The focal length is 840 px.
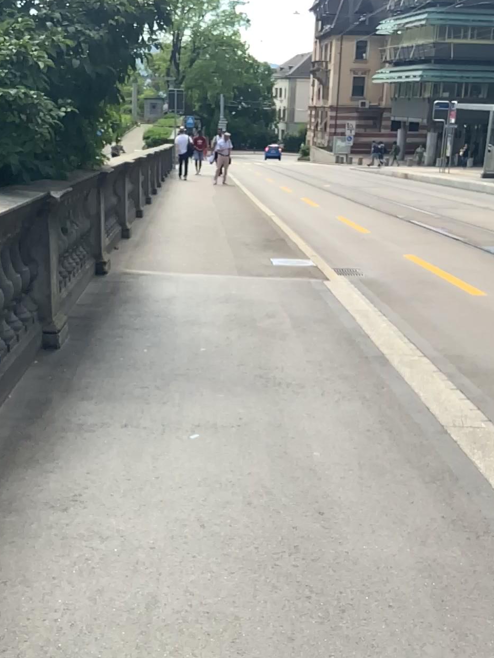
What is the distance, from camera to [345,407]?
15.1ft

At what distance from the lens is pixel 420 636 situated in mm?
2594

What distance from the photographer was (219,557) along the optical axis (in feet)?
9.83

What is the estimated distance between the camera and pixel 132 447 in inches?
156

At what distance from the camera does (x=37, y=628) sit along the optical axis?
247 cm

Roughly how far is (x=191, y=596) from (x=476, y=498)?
5.02 feet

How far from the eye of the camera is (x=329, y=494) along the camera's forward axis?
11.8 ft

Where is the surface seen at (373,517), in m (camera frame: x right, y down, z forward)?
(0.51, 0.77, 3.42)

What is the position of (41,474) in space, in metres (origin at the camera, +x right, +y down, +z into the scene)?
(-0.89, 0.63, 3.59)

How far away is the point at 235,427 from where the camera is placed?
4.26 m

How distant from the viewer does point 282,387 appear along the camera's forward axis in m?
4.86

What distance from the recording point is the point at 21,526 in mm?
3105

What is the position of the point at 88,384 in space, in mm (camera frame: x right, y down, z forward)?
(-920, 320, 4848)
